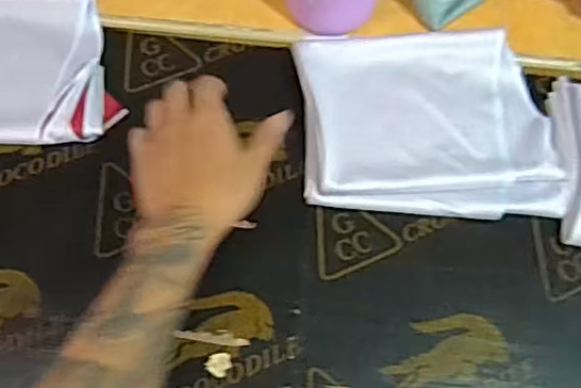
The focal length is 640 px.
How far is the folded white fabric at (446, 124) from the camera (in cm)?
60.9
